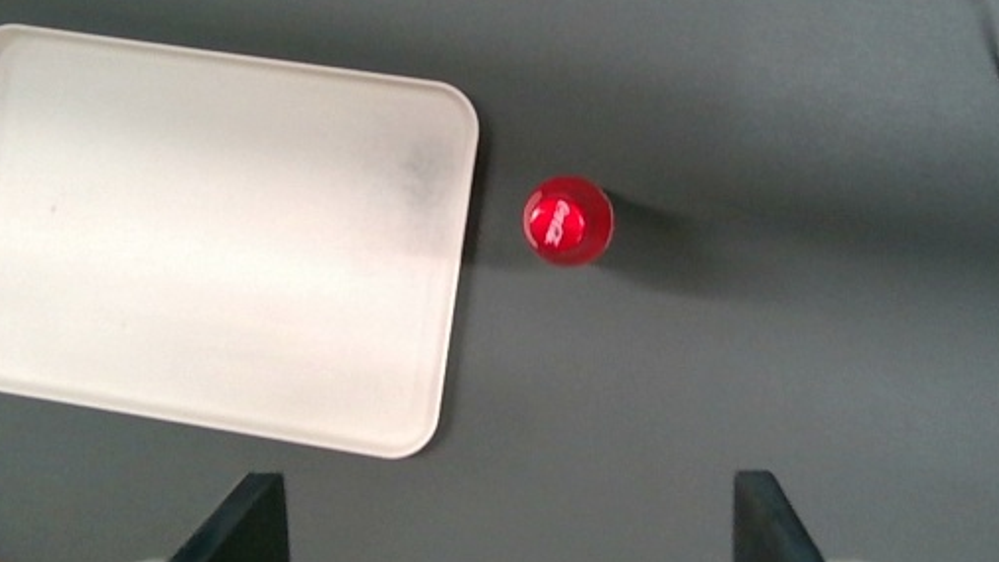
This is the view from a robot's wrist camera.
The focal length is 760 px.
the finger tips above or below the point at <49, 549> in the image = above
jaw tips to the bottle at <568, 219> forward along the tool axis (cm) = 20.6
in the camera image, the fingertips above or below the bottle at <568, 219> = below
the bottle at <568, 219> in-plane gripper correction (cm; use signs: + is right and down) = (+1.8, -3.0)
